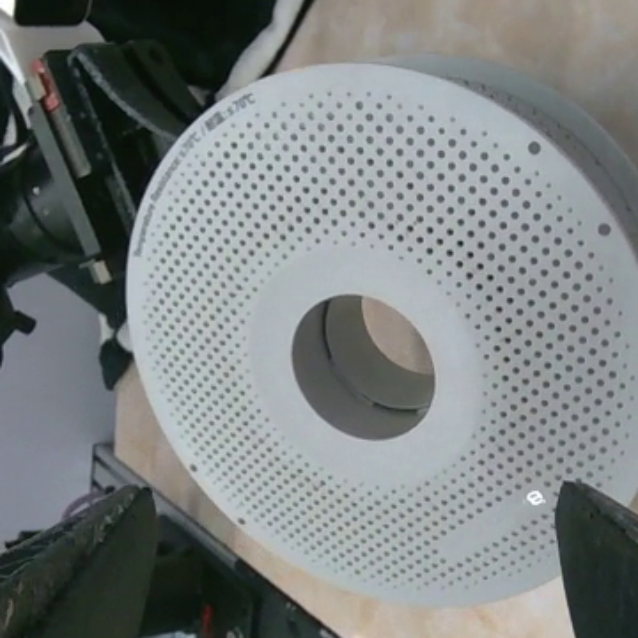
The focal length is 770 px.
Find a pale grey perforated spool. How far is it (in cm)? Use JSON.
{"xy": [399, 185], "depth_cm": 23.0}
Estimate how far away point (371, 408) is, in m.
0.285
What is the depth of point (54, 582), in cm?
9.9
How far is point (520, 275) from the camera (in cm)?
22.6
